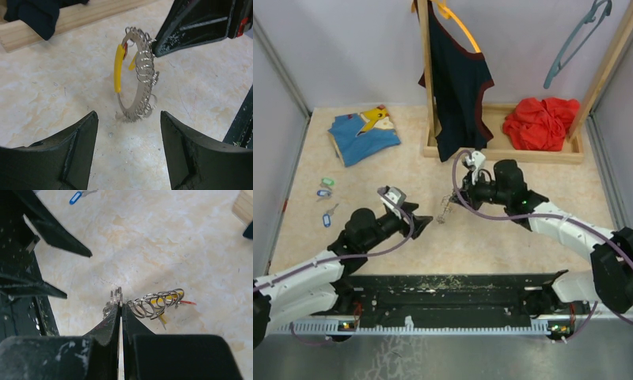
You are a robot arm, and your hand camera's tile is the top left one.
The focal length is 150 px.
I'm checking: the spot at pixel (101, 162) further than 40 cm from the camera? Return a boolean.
False
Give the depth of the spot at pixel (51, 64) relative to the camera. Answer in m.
0.32 m.
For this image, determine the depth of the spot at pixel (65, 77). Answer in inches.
12 in.
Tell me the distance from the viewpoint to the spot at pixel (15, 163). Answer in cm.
5 cm.
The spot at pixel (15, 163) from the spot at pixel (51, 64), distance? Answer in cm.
31 cm.
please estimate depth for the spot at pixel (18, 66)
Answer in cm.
30 cm.
